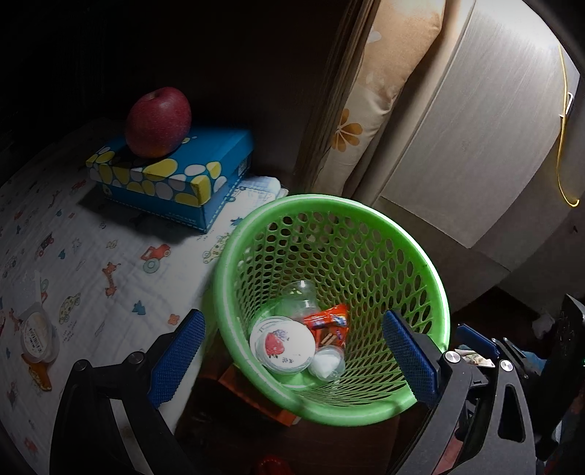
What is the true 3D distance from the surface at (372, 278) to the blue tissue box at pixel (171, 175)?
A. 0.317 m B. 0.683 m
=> A.
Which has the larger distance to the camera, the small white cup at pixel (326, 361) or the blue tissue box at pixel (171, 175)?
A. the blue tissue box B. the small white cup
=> B.
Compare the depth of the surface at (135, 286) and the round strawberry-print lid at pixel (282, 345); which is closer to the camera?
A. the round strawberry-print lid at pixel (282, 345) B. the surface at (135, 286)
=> B.
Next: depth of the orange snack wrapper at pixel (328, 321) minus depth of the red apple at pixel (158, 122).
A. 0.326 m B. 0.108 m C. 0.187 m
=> C.
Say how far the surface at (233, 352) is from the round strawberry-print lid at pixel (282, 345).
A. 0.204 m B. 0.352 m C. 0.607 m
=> A.
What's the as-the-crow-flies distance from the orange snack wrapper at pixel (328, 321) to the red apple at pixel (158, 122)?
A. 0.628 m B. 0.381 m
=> B.
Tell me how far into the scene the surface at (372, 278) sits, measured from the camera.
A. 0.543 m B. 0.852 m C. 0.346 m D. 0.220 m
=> C.
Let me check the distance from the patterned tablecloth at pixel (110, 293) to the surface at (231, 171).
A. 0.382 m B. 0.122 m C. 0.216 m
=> C.
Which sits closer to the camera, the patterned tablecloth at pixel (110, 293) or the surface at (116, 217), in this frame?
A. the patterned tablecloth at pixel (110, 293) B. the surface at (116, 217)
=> A.
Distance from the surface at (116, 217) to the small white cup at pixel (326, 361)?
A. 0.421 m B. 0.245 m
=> A.
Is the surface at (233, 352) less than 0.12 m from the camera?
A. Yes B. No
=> B.
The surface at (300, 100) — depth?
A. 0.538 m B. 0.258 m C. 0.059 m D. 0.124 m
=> B.
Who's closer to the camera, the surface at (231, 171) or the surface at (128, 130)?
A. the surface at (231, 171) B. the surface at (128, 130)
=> B.
